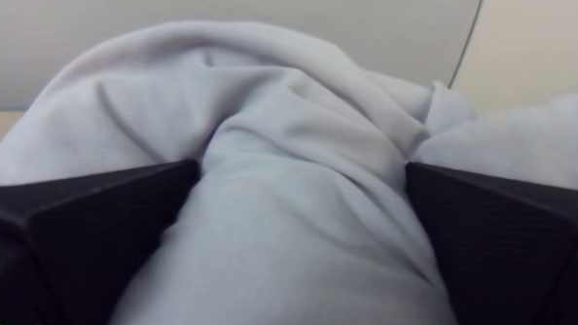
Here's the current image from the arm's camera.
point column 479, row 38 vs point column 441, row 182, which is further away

Point column 479, row 38, it's more distant.

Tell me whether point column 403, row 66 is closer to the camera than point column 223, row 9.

No.

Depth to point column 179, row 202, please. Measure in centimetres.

It's 9.3 cm away.

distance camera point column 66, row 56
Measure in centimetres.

Estimated at 33.1 cm.

